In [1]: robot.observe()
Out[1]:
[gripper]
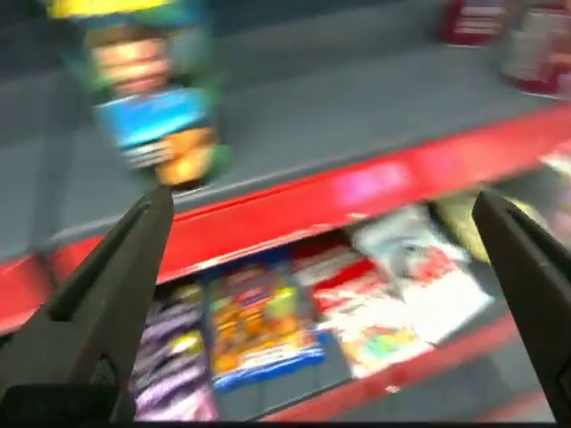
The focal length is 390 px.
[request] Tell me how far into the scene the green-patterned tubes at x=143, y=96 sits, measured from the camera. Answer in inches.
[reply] 8.0 inches.
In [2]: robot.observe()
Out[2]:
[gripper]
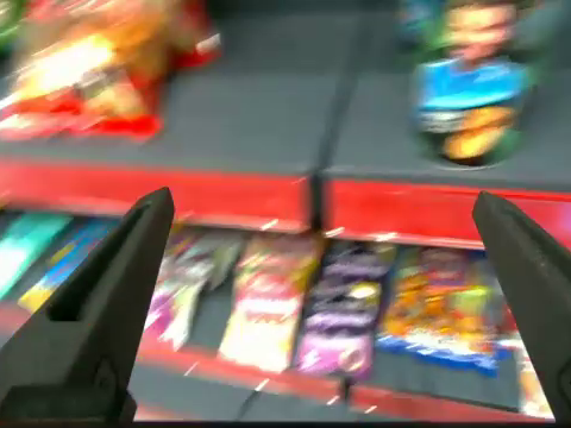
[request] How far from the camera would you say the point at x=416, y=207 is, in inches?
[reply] 9.3 inches.
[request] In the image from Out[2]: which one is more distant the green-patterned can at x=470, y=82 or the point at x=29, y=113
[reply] The point at x=29, y=113.
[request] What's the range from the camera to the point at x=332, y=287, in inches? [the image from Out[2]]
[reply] 24.8 inches.
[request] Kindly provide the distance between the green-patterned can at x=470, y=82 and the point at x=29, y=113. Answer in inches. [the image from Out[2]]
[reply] 14.4 inches.
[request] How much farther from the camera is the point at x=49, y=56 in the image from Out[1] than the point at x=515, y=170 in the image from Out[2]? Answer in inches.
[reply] 7.0 inches.
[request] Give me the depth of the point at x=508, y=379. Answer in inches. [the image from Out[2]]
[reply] 20.6 inches.
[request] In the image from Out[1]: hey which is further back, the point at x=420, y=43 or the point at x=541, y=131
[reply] The point at x=420, y=43.
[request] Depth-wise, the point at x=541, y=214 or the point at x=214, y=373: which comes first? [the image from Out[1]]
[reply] The point at x=214, y=373.
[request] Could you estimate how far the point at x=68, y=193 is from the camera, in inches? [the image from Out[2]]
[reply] 12.9 inches.
